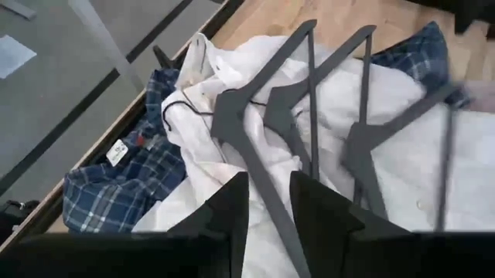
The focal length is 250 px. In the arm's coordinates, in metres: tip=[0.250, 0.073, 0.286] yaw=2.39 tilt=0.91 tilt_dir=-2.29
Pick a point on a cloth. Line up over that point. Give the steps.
Cloth: pixel (112, 193)
Going straight down, the gripper lands at: (265, 257)
Error right in the image ≈ -0.225 m
Error up in the image ≈ 0.090 m
Image right, in the arm's axes = (cos(yaw), sin(yaw)) = (cos(2.39), sin(2.39)) = (-0.731, 0.683)
Image up, in the arm's axes = (-sin(yaw), cos(yaw)) = (-0.683, -0.731)
Move = error right × image right + error up × image up = -0.225 × (-0.731, 0.683) + 0.090 × (-0.683, -0.731) = (0.103, -0.219) m
Goal = tip + move = (0.250, 0.073) + (0.103, -0.219) = (0.353, -0.146) m
Length of the move = √(0.103² + (-0.219)²) = 0.242 m
Already lined up (within 0.02 m)? 0.242 ≥ 0.02, so no
